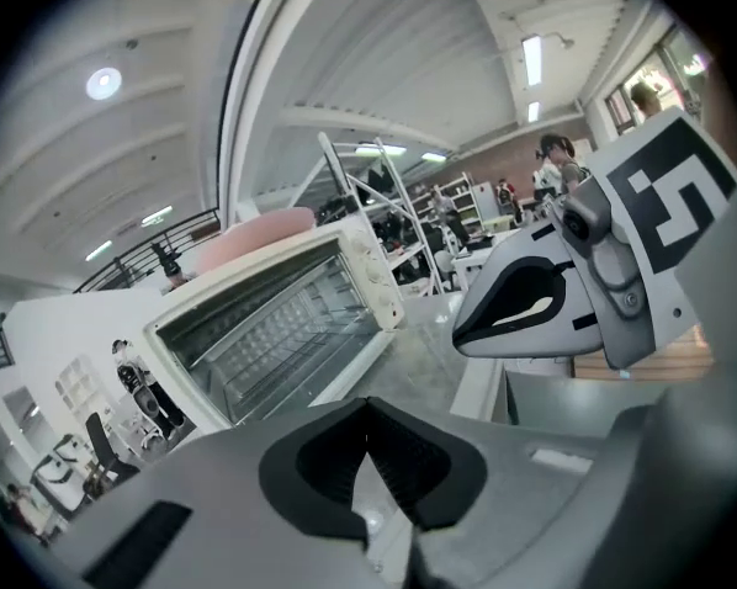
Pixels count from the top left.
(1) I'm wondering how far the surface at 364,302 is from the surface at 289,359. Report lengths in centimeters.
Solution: ~26.2 centimeters
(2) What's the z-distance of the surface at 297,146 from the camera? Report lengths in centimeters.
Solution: That's 212.7 centimeters.
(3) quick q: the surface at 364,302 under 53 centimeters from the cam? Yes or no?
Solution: yes
